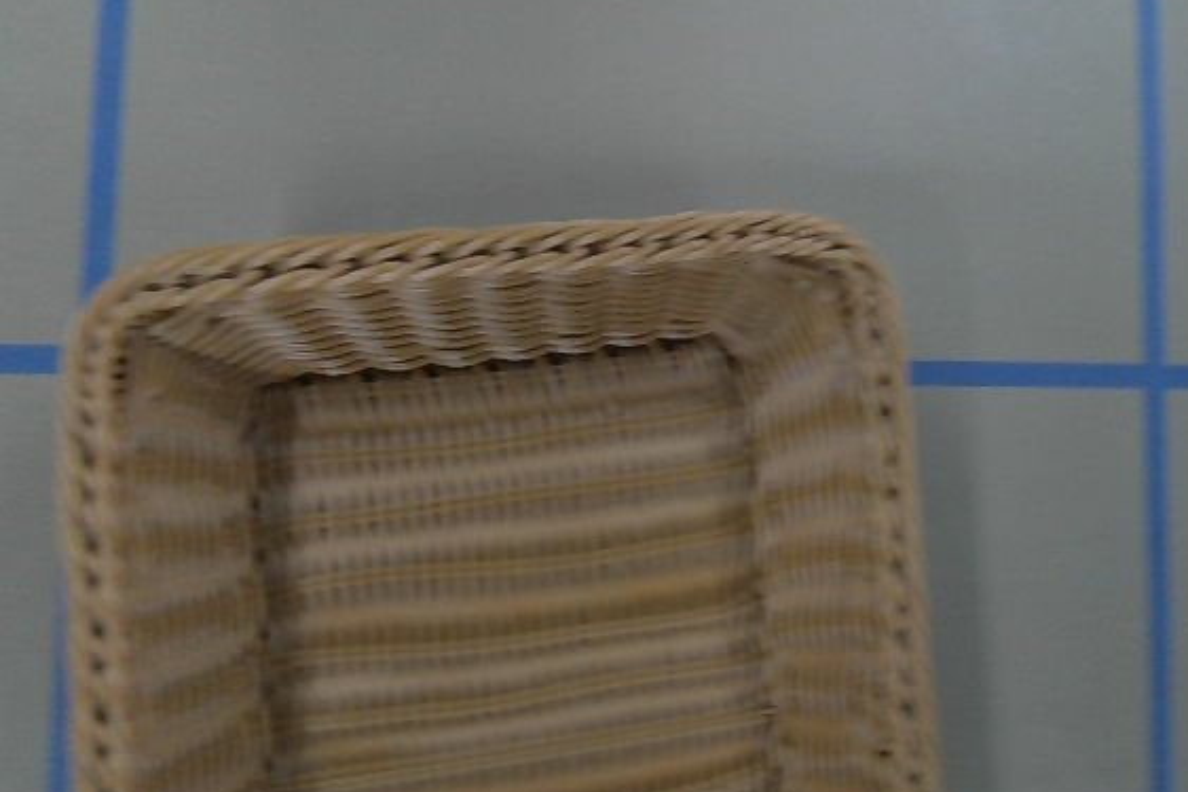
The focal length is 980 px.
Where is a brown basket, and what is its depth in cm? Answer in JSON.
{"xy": [495, 550], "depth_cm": 35.5}
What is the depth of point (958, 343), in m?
0.42
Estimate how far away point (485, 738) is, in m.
0.35
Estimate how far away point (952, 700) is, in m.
0.41
